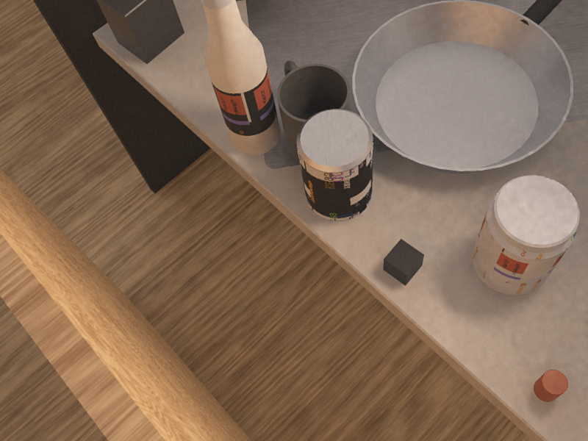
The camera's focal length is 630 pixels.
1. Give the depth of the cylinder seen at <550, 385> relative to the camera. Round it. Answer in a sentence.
The cylinder seen at <550, 385> sits 56cm from the camera.
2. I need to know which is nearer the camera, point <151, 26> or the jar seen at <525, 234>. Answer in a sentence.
Out of point <151, 26> and the jar seen at <525, 234>, closest to the camera is the jar seen at <525, 234>.
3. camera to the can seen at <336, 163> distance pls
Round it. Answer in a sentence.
The can seen at <336, 163> lies at roughly 59cm from the camera.
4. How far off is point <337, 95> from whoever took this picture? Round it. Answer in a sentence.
From the look of it, point <337, 95> is 71cm from the camera.
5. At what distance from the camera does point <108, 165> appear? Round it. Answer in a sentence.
The distance from the camera to point <108, 165> is 154cm.
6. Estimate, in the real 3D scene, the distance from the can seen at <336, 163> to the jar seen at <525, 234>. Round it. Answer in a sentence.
In the real scene, the can seen at <336, 163> and the jar seen at <525, 234> are separated by 18cm, point to point.
